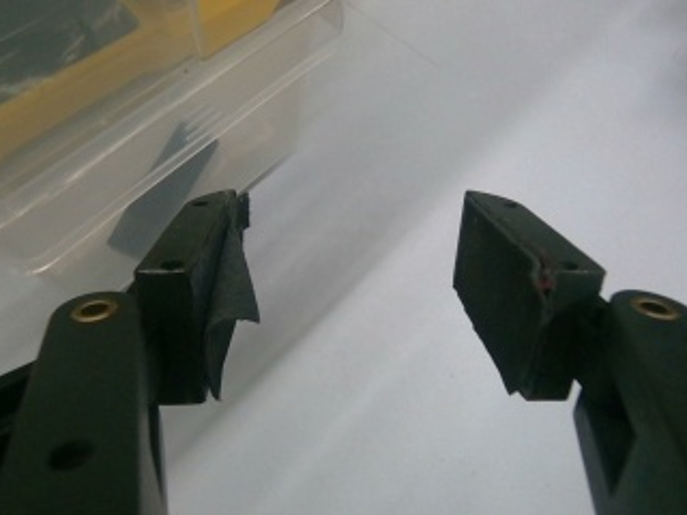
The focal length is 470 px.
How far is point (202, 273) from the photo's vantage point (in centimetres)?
8.5

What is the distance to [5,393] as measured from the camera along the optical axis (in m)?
0.069

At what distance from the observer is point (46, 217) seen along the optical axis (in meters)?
0.102

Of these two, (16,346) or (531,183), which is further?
(531,183)

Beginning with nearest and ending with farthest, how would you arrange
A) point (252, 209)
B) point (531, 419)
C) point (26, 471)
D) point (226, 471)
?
1. point (26, 471)
2. point (226, 471)
3. point (531, 419)
4. point (252, 209)

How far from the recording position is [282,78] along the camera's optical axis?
0.135m

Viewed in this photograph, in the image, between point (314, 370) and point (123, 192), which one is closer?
point (123, 192)

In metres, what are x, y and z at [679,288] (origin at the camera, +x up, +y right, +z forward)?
(-0.015, 0.165, 0.233)

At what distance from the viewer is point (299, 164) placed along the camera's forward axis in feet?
0.769

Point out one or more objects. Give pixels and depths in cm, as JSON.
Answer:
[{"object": "drawer", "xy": [86, 119], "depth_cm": 22.2}]

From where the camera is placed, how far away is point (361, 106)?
254mm

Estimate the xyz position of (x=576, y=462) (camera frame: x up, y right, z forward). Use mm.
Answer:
(-84, 95, 193)

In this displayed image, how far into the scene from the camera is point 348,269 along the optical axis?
215 millimetres

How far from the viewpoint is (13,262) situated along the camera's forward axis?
102 mm

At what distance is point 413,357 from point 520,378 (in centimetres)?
11.4

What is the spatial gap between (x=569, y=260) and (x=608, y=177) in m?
0.205

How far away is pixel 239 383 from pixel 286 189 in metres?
0.094

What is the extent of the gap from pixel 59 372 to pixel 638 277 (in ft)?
0.822
